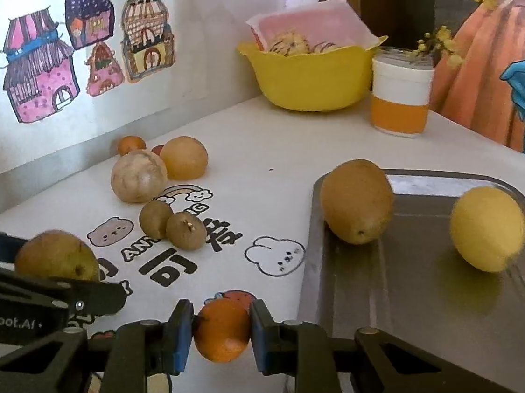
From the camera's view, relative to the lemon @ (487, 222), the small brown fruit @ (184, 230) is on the left.
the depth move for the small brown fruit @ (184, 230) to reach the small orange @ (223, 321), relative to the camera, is closer
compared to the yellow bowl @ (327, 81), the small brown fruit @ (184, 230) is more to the left in this shot.
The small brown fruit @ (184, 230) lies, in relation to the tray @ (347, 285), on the left side of it in the image.
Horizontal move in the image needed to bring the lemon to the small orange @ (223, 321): left.
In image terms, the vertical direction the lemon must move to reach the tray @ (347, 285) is down.
